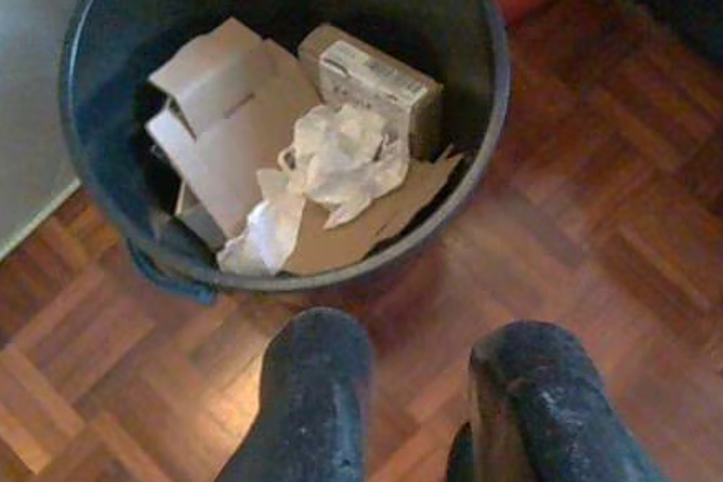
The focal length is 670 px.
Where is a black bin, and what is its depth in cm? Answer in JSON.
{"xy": [492, 53], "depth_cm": 42.9}
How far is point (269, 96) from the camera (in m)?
0.567
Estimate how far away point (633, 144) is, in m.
0.691
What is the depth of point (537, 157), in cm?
69.5
